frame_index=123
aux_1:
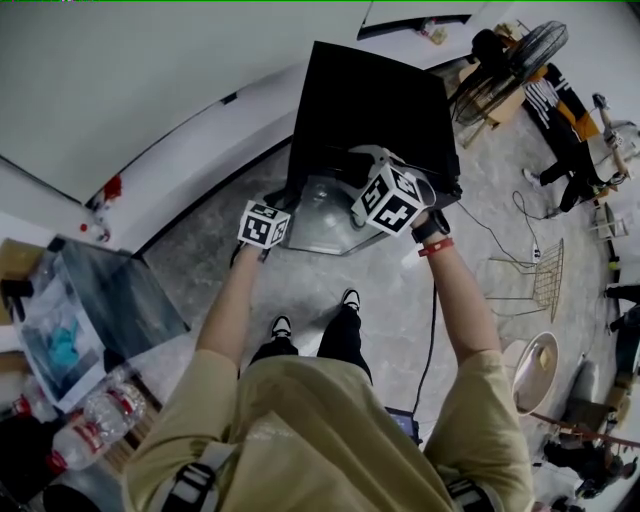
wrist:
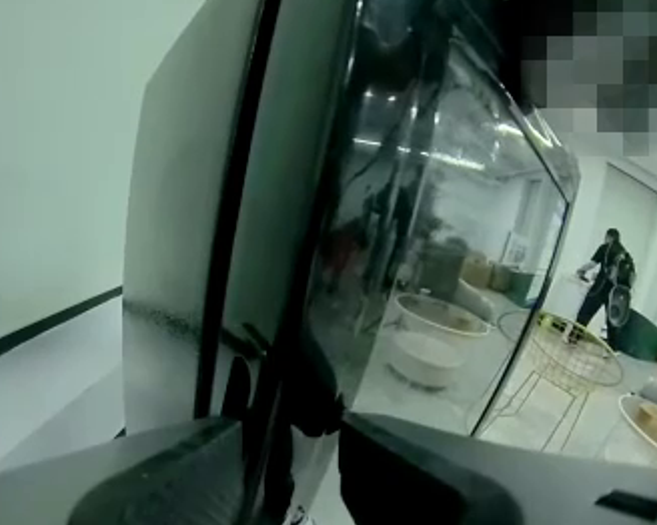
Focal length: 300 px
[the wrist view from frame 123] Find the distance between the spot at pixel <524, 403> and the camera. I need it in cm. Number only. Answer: 192.3
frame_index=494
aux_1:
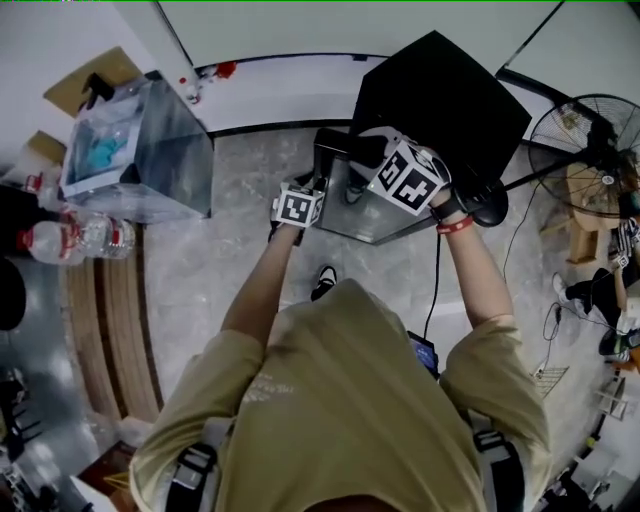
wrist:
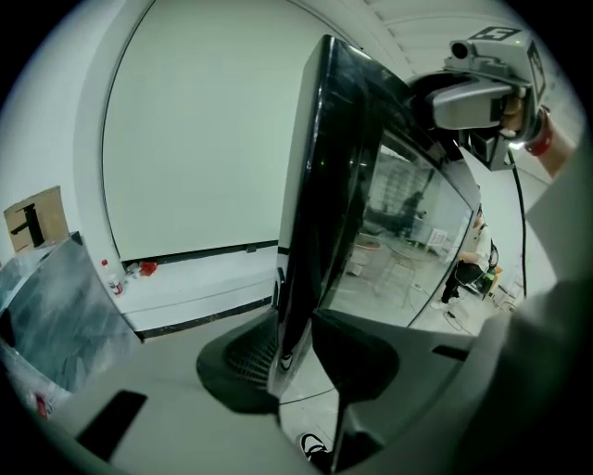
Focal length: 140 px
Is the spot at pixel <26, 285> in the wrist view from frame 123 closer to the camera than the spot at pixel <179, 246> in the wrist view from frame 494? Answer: yes
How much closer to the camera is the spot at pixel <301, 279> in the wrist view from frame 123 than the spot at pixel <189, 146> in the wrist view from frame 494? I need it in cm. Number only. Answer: 45.5
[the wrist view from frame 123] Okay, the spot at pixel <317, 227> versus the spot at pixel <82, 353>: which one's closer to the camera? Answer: spot at pixel <317, 227>
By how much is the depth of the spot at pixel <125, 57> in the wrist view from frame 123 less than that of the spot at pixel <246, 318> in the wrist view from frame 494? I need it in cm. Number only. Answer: 31.0
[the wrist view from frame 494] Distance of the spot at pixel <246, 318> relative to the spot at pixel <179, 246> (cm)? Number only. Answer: 71.5
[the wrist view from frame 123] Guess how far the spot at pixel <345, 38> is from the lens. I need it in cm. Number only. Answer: 7.3
